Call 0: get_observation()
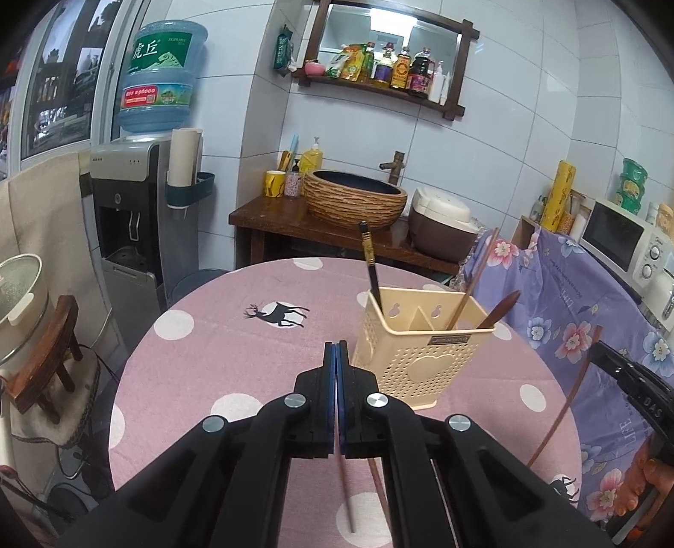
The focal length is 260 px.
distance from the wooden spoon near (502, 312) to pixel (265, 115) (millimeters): 994
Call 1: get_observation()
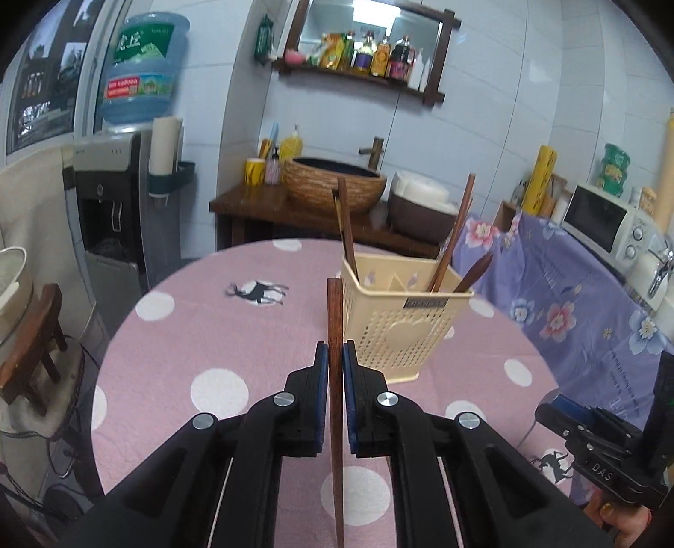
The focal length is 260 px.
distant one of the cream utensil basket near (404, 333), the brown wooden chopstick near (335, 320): cream utensil basket
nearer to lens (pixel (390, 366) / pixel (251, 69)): pixel (390, 366)
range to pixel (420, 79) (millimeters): 852
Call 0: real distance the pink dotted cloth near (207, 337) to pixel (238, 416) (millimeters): 141
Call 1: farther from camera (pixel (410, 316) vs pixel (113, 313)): pixel (113, 313)
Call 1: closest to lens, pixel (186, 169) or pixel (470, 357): pixel (470, 357)
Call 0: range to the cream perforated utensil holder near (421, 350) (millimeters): 236
